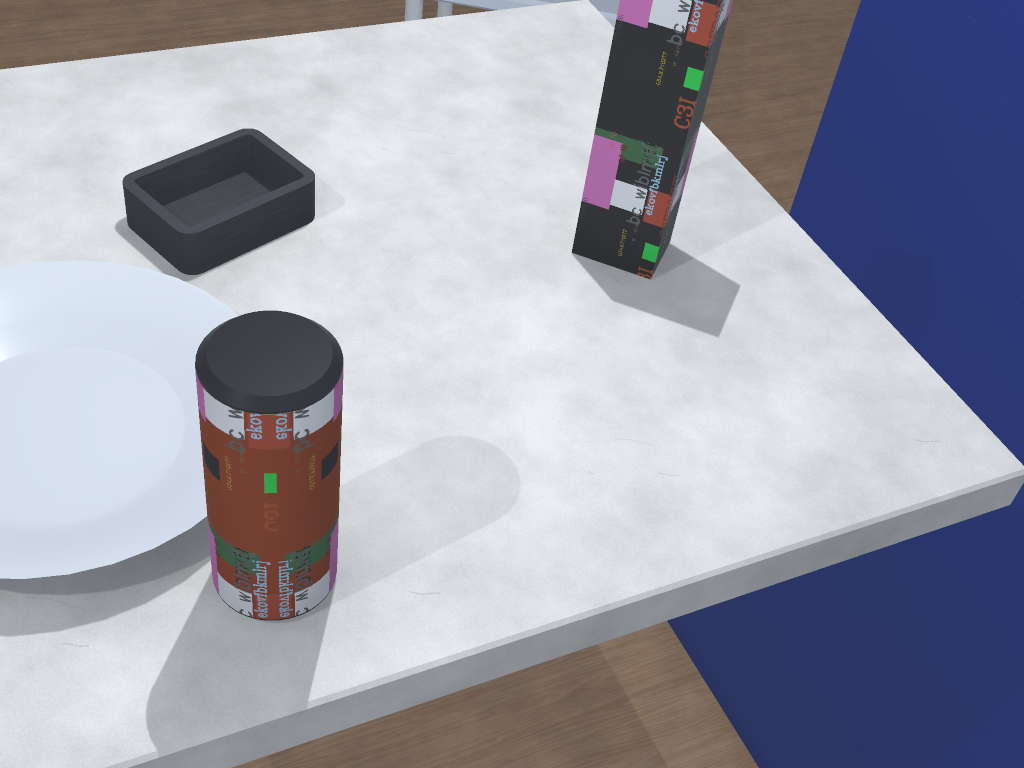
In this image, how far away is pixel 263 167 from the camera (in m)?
0.738

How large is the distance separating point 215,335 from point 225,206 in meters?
0.283

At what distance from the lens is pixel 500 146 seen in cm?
80.3

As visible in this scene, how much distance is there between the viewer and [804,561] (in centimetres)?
60.9

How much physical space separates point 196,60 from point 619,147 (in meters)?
0.321

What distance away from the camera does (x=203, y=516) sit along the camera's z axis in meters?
0.536

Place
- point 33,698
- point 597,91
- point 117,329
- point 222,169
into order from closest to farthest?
point 33,698
point 117,329
point 222,169
point 597,91

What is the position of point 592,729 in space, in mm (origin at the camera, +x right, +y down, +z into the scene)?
(101, 433, 1577)

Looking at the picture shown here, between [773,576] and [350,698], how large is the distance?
0.707 ft

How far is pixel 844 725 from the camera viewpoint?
4.498 ft

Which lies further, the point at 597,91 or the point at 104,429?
the point at 597,91

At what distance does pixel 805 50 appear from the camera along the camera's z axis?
289.0 cm

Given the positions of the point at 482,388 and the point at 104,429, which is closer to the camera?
the point at 104,429

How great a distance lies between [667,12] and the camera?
616mm

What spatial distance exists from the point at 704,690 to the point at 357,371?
3.681 feet

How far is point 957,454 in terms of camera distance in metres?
0.652

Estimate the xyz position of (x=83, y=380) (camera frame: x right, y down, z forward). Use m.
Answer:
(-0.208, -0.002, 0.611)

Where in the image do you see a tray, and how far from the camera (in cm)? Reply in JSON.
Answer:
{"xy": [214, 192], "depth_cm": 73.0}
